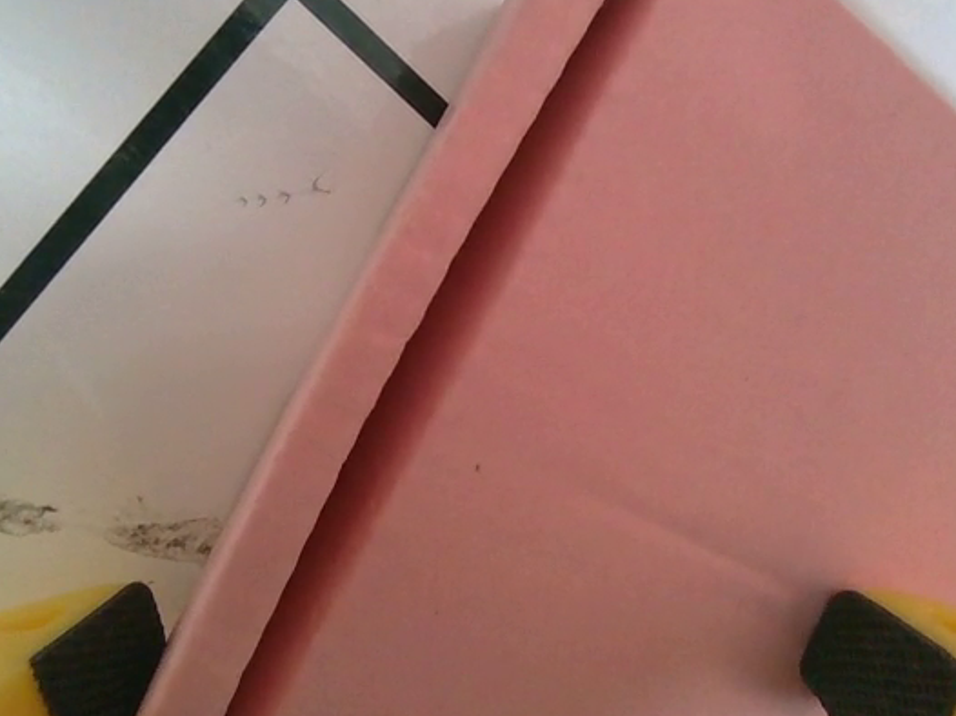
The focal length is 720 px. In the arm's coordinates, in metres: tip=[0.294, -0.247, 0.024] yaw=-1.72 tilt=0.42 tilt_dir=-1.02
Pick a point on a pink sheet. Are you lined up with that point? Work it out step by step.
Pink sheet: at (731, 371)
Where the gripper would land: (493, 618)
Gap right in the picture ≈ 0.038 m
Gap up in the picture ≈ 0.029 m
Picture right, in the arm's axes = (cos(yaw), sin(yaw)) = (cos(-1.72), sin(-1.72)) = (-0.149, -0.989)
Picture up, in the arm's axes = (-sin(yaw), cos(yaw)) = (0.989, -0.149)
Move = gap right × picture right + gap up × picture up = 0.038 × (-0.149, -0.989) + 0.029 × (0.989, -0.149) = (0.023, -0.042) m
New position = tip + move = (0.294, -0.247) + (0.023, -0.042) = (0.317, -0.289) m
Distance to move = √(0.023² + (-0.042)²) = 0.048 m
Lined up (within 0.02 m)? 0.048 ≥ 0.02, so no
